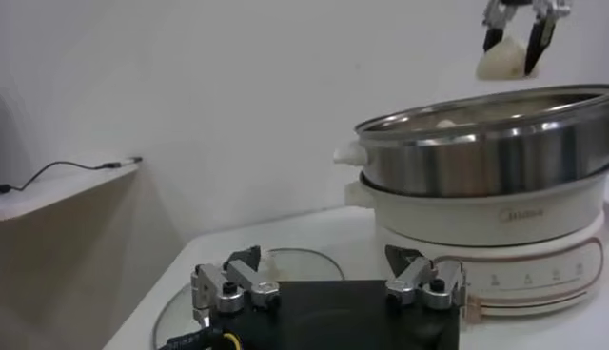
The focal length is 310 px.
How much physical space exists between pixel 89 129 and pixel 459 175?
0.798 m

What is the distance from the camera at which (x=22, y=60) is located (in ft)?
2.273

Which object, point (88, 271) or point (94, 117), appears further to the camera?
point (88, 271)

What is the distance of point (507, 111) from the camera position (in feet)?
1.581

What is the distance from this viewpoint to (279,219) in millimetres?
784

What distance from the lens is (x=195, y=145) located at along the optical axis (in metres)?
0.744

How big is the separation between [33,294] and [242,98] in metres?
0.784

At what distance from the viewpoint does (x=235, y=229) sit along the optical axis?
0.780 meters

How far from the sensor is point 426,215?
33.4 centimetres

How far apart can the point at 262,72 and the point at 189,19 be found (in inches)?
7.47

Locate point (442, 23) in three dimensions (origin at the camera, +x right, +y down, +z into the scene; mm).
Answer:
(294, -337, 677)

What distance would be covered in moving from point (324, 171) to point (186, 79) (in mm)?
384

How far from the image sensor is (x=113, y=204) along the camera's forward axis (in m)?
0.778

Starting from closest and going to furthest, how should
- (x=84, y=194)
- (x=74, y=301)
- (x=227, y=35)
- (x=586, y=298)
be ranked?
1. (x=586, y=298)
2. (x=227, y=35)
3. (x=84, y=194)
4. (x=74, y=301)

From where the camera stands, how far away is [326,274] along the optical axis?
19.67 inches

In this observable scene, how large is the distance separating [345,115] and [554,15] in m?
0.424

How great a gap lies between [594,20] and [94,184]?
3.573 feet

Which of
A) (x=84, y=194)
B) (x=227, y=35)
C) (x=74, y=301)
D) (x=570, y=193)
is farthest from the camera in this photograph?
(x=74, y=301)

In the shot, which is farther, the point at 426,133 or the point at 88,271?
the point at 88,271

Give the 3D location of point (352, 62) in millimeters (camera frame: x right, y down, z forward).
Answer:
(101, -258, 698)

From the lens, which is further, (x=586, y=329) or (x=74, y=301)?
(x=74, y=301)

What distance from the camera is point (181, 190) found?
772 millimetres

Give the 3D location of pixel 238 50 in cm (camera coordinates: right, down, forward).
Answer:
(-15.3, -28.1, 69.1)
